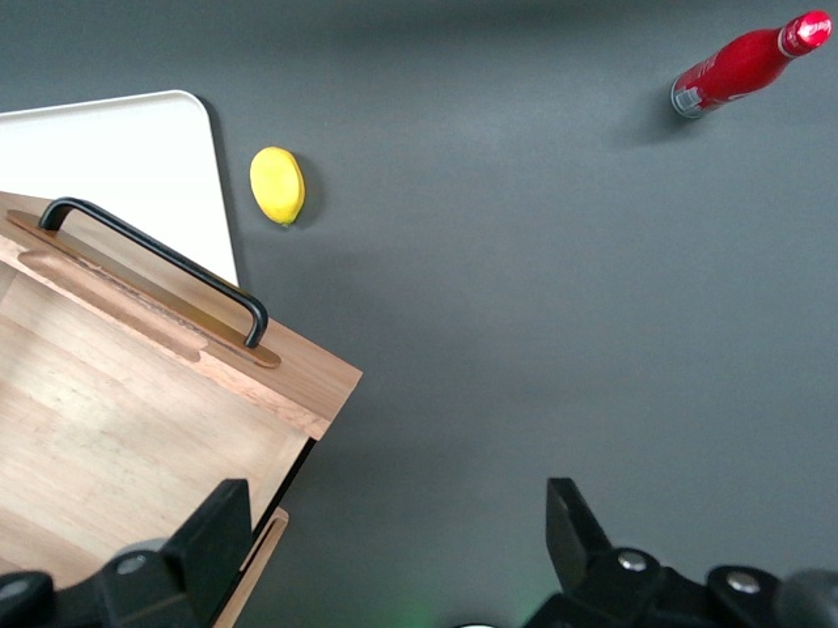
the black handle @ (54, 216) left-right relation to gripper	Left.
the black handle @ (54, 216) z distance from camera	31.6cm.
